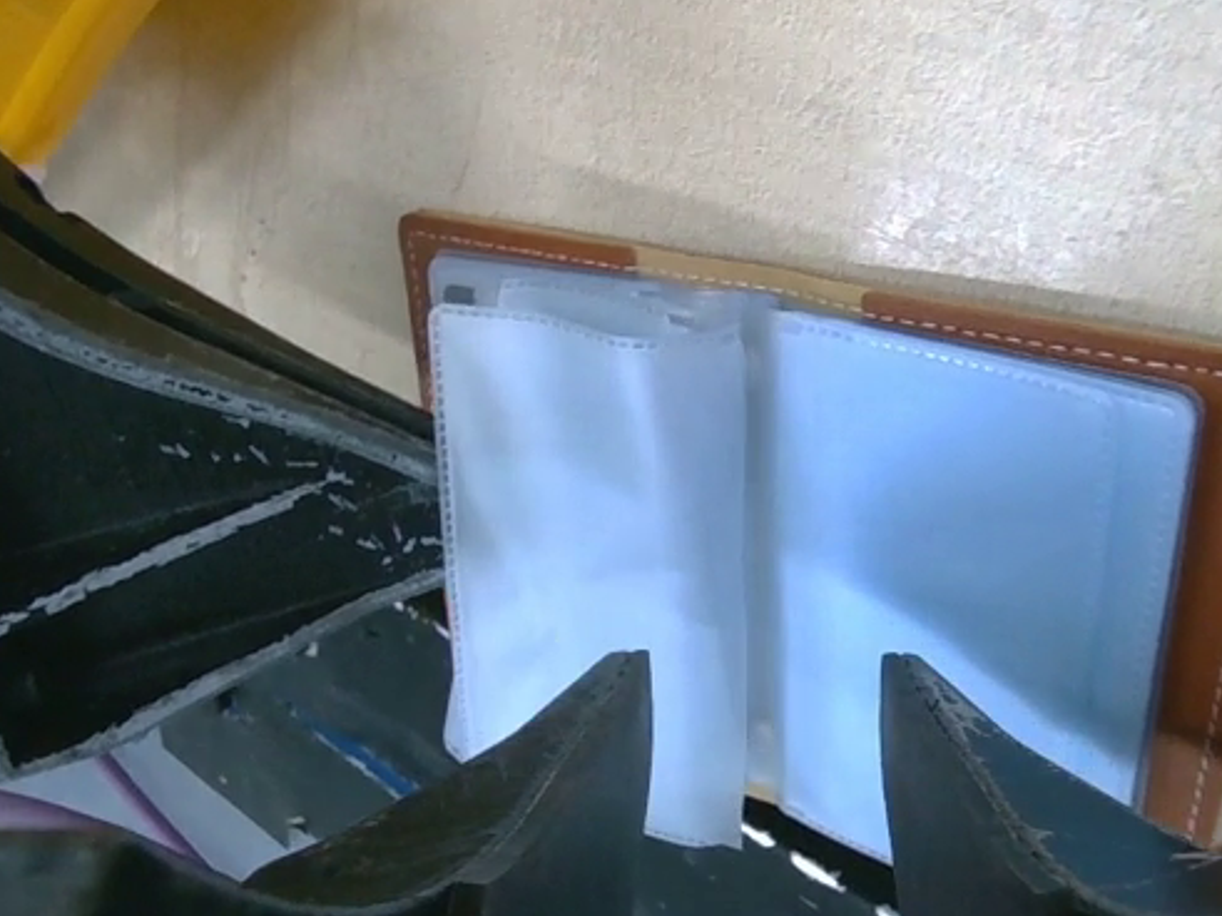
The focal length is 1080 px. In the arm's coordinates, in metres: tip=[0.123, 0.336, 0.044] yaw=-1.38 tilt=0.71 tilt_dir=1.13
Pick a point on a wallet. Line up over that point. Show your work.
Wallet: pixel (795, 471)
Going straight down, the gripper lands at: (860, 609)
Gap right in the picture: about -0.012 m
Gap up in the picture: about 0.022 m
Picture right, in the arm's axes = (cos(yaw), sin(yaw)) = (cos(-1.38), sin(-1.38)) = (0.190, -0.982)
Picture up, in the arm's axes = (-sin(yaw), cos(yaw)) = (0.982, 0.190)
Move = gap right * picture right + gap up * picture up = -0.012 * (0.190, -0.982) + 0.022 * (0.982, 0.190) = (0.019, 0.016) m
Target = tip + move = (0.123, 0.336) + (0.019, 0.016) = (0.142, 0.352) m
Distance to move = sqrt(0.019^2 + 0.016^2) = 0.025 m
Lined up before the move (within 0.02 m)? 0.025 >= 0.02, so no
